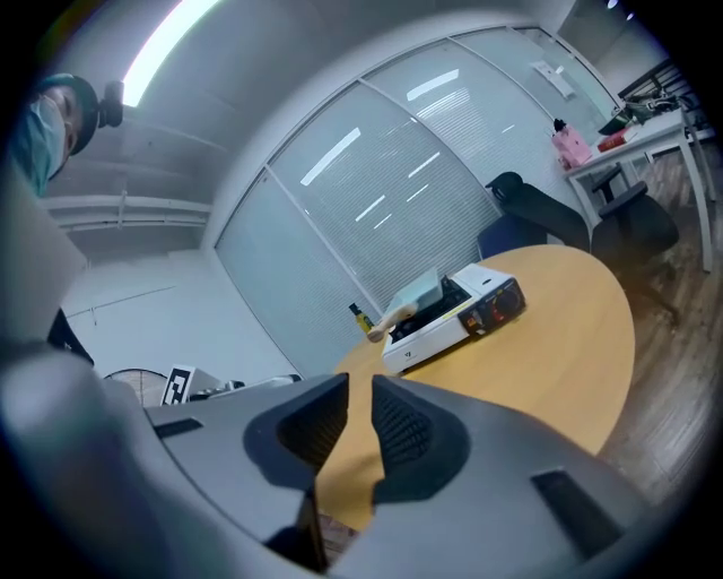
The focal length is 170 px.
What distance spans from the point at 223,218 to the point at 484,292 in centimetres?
214.1

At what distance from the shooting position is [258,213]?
1.286 metres

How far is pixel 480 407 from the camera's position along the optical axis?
56mm

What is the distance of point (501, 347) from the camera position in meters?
0.243

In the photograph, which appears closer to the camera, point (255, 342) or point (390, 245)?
point (390, 245)

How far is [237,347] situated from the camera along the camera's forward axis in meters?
1.303

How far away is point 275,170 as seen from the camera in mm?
1175

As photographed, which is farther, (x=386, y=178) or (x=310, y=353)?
(x=310, y=353)

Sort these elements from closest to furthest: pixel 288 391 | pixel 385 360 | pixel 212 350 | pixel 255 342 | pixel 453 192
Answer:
pixel 288 391, pixel 385 360, pixel 453 192, pixel 212 350, pixel 255 342

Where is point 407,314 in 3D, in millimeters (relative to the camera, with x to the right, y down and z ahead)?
(86, 50, 327)

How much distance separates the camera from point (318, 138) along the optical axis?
104.5cm

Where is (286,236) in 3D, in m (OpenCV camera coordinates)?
(-0.613, -0.419, 1.262)

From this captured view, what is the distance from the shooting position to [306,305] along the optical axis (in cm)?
134.2

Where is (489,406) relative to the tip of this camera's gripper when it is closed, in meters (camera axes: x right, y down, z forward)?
(0.062, -0.002, -0.052)

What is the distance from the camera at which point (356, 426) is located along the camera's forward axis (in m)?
0.313

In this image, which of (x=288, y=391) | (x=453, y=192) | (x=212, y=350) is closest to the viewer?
(x=288, y=391)

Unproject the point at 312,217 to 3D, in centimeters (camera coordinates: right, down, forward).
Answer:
(-37.7, -53.2, 118.2)

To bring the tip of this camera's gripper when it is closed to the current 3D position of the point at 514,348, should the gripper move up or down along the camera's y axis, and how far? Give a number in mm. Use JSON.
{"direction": "down", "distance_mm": 44}

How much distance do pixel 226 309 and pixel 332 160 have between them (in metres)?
1.618

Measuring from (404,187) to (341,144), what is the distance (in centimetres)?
58.2

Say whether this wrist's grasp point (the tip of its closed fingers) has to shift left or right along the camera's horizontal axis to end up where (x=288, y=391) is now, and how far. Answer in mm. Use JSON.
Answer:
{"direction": "left", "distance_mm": 31}

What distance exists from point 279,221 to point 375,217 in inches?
30.79

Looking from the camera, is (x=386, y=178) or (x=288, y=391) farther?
(x=386, y=178)

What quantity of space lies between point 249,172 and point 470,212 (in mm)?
1881

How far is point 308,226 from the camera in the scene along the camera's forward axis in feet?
3.941

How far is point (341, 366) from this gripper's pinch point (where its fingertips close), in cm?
75.1

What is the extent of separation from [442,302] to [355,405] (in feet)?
1.117
